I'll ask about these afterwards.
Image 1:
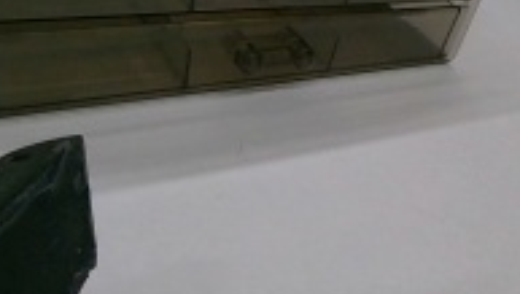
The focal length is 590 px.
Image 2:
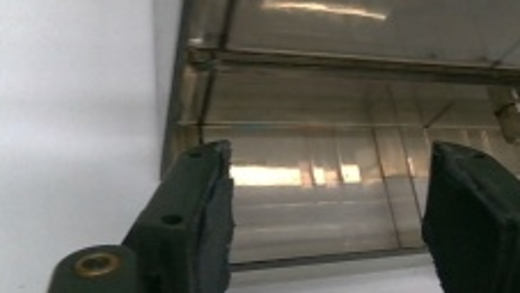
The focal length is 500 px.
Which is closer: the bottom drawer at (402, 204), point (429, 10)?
point (429, 10)
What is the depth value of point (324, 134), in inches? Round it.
8 in
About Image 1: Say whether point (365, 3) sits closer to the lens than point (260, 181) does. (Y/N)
N
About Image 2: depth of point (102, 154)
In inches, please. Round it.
7 in
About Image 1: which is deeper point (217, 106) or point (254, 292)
point (217, 106)
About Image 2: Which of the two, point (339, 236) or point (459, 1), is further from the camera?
point (339, 236)
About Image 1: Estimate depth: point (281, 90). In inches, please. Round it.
10 in
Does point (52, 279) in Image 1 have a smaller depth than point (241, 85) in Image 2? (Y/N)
Y
